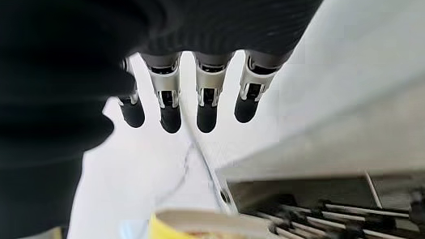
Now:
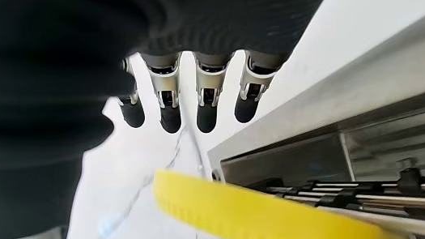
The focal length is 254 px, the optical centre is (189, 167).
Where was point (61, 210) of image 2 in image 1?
on the gripper
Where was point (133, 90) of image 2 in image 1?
on the gripper
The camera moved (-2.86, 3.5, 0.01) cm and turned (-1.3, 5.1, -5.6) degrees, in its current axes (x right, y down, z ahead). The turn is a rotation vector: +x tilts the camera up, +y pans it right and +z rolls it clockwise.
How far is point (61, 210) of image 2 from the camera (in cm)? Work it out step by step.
In image 1: it moves with the camera, so can't triangulate
Depth by eye: about 6.2 cm
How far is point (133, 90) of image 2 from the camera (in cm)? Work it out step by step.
In image 1: it moves with the camera, so can't triangulate
Depth by eye: about 7.0 cm
